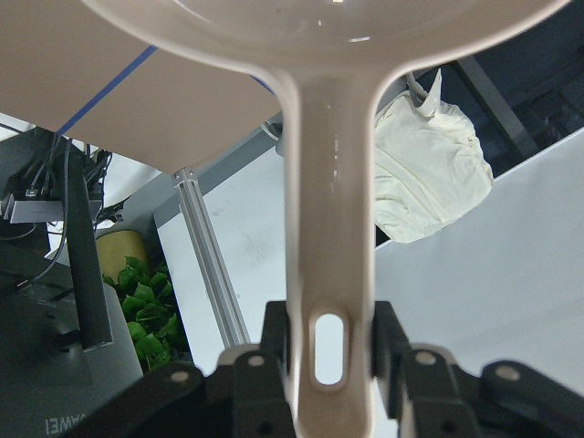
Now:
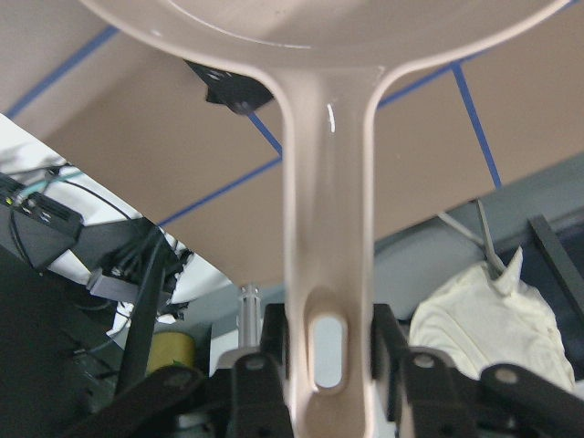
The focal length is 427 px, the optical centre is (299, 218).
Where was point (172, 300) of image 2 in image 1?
[105, 205]
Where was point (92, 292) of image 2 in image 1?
[12, 220]
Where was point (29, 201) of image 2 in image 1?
out of view
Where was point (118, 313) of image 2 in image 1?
[50, 233]
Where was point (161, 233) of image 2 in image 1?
[66, 140]
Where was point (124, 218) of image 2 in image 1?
[15, 133]
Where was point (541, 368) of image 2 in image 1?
[465, 174]
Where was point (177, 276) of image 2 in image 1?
[101, 180]
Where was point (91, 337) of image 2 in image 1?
[30, 265]
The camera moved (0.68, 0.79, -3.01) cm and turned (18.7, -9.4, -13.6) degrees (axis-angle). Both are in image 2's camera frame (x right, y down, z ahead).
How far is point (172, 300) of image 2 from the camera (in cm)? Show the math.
Same point in image 1: (105, 205)
Lens distortion: small
With the camera's turn undone = (105, 205) rotated by (-18.7, 9.4, 13.6) degrees = (172, 307)
Disparity in y = 307 - 300 = 7 px, too small to triangulate
Depth by eye ≈ 91.7 cm
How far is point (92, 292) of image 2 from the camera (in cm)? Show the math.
Same point in image 1: (12, 220)
Lens distortion: small
With the camera's turn undone = (12, 220) rotated by (-18.7, 9.4, 13.6) degrees = (89, 299)
Disparity in y = 299 - 292 = 7 px, too small to triangulate
Depth by eye ≈ 78.3 cm
